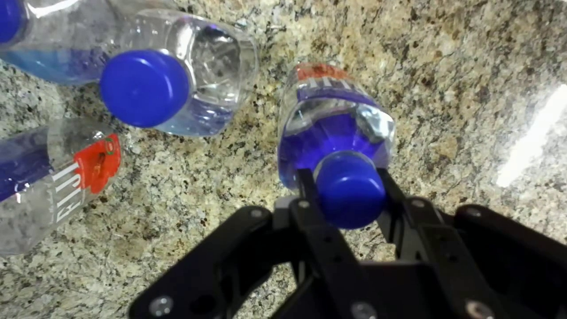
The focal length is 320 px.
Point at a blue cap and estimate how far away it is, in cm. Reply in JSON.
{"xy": [144, 80], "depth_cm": 12.1}
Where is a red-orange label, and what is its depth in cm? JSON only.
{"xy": [97, 160], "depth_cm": 27.2}
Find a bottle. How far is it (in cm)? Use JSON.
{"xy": [60, 157], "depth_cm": 23.2}
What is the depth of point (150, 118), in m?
0.129
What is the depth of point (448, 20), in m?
0.280
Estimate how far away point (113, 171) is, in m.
0.302
